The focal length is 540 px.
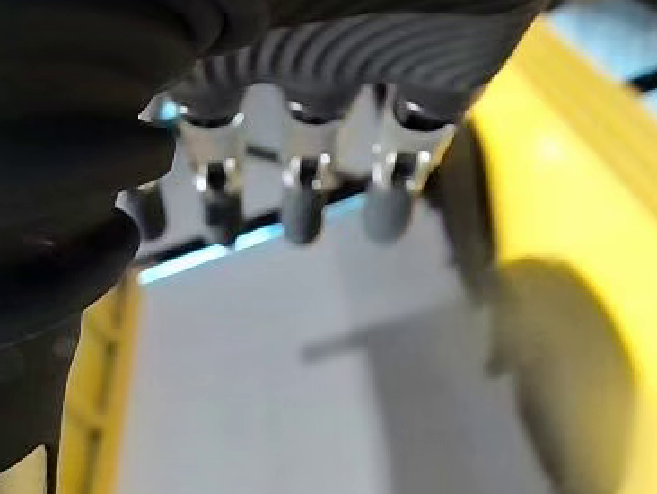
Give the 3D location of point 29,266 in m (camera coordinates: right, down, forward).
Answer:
(-0.038, 0.002, 0.065)

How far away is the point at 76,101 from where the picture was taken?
59 mm

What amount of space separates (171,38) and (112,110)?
0.037ft

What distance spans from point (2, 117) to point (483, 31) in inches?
3.21

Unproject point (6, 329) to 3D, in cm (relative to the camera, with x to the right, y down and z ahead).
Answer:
(-4.0, 1.0, 6.2)

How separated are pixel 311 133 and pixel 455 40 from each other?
0.227ft

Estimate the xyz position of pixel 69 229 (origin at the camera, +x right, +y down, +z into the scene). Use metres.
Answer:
(-0.035, -0.003, 0.069)

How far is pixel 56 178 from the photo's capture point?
0.192 feet

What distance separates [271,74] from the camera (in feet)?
0.38

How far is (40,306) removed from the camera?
0.214 ft

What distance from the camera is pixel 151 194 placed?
14.9 centimetres

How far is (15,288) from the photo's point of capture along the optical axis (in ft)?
0.21

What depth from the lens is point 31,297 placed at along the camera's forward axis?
6.4 centimetres

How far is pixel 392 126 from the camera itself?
0.17m

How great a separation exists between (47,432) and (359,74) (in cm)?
9.2

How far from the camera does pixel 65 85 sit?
56mm

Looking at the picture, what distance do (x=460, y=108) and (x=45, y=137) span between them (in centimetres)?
10.8
